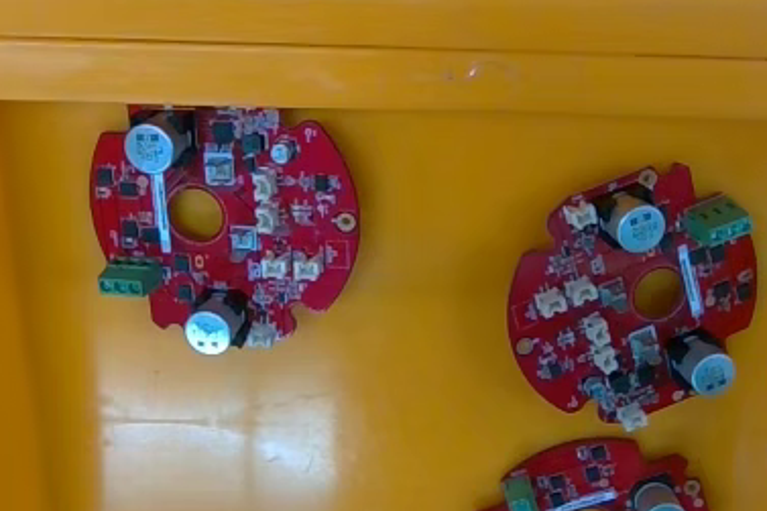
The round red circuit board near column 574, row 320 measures 89 millimetres across.
